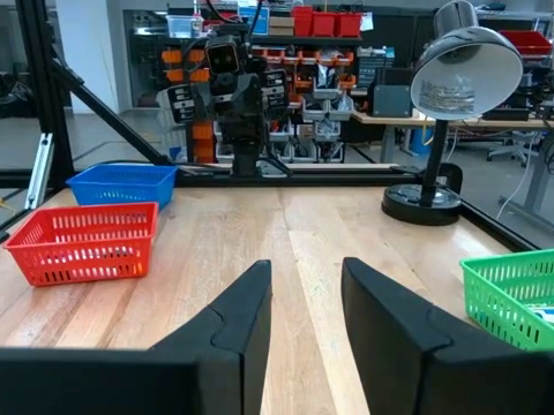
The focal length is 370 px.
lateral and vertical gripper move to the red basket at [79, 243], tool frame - Left by 21 centimetres, then down by 12 centimetres.
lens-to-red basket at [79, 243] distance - 39 centimetres.
